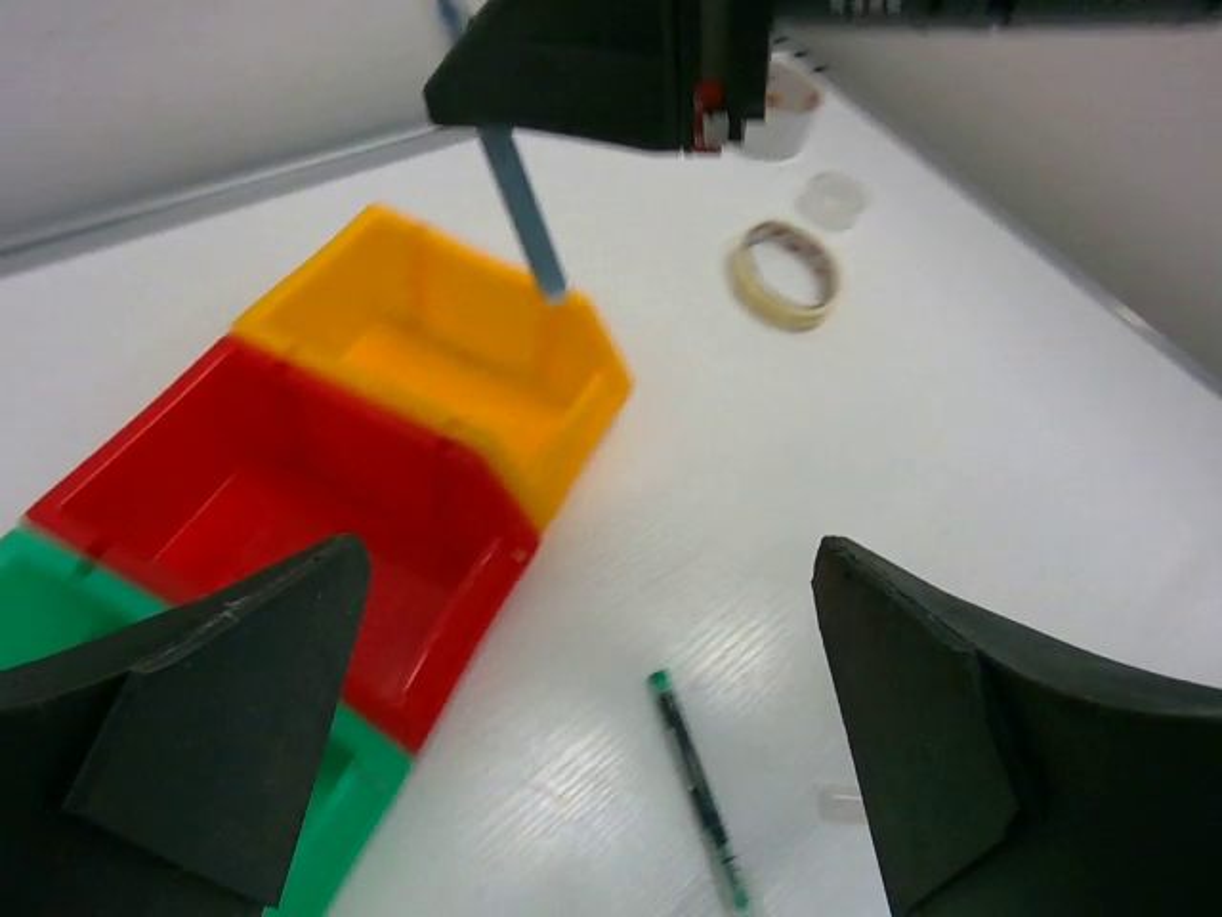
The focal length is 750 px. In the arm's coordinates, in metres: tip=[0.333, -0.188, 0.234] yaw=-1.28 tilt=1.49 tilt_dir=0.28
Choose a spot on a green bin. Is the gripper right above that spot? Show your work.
Green bin: at (35, 589)
Where the gripper would land: (516, 791)
Offset right in the picture ≈ -0.203 m
Offset up in the picture ≈ 0.057 m
Picture right, in the arm's axes = (cos(yaw), sin(yaw)) = (cos(-1.28), sin(-1.28)) = (0.287, -0.958)
Picture up, in the arm's axes = (-sin(yaw), cos(yaw)) = (0.958, 0.287)
Move = offset right * picture right + offset up * picture up = -0.203 * (0.287, -0.958) + 0.057 * (0.958, 0.287) = (-0.004, 0.211) m
Goal = tip + move = (0.333, -0.188) + (-0.004, 0.211) = (0.329, 0.023) m
Length of the move = sqrt((-0.004)^2 + 0.211^2) = 0.211 m
Lined up (within 0.02 m)? 0.211 >= 0.02, so no
